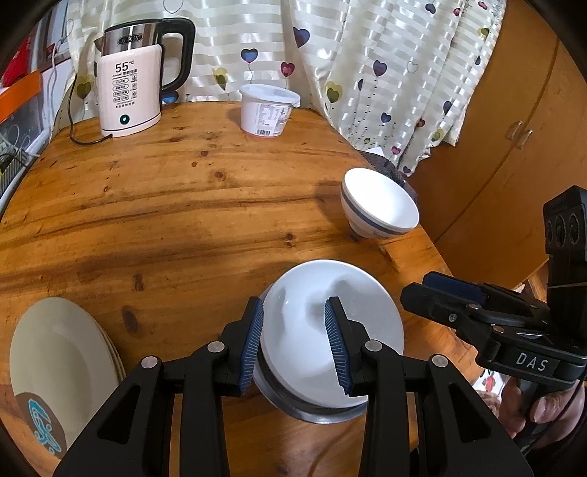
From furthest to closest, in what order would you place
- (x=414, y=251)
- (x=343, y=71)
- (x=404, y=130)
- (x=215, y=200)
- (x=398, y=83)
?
1. (x=404, y=130)
2. (x=398, y=83)
3. (x=343, y=71)
4. (x=414, y=251)
5. (x=215, y=200)

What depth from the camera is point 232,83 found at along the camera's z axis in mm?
494

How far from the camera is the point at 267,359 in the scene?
0.12 meters

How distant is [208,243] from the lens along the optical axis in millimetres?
228

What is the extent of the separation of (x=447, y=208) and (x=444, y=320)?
3.160 ft

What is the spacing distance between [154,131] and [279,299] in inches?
16.29

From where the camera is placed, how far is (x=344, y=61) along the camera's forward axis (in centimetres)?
48.7

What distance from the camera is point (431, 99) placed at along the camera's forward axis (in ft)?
2.02

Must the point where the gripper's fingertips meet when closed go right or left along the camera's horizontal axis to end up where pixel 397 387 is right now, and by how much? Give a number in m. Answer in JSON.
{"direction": "right", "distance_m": 0.034}

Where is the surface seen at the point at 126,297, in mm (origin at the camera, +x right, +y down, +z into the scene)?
(-156, 48, 166)

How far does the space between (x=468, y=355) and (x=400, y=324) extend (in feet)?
0.67

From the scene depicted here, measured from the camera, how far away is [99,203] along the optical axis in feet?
0.70

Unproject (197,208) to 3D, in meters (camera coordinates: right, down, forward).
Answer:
(-0.114, -0.045, 0.253)

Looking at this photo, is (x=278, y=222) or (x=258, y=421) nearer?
(x=258, y=421)

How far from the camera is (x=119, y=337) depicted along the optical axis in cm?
14.3

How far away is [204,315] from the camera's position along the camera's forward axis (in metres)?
0.18

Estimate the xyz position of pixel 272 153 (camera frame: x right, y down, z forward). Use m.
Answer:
(-0.034, -0.161, 0.369)

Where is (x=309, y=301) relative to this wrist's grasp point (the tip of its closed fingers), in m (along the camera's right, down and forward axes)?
(0.013, 0.006, 0.030)

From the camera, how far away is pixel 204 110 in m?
0.43

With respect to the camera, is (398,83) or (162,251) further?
(398,83)

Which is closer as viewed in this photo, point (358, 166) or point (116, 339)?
point (116, 339)

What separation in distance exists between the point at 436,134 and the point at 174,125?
36.84 inches

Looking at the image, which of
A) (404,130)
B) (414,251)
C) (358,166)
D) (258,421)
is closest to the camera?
(258,421)

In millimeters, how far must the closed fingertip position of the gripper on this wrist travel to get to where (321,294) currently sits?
45

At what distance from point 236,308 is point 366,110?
0.86 meters

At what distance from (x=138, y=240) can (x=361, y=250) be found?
0.27m

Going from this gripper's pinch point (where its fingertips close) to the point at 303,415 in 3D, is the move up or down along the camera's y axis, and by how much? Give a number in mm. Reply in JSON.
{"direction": "down", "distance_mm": 71}
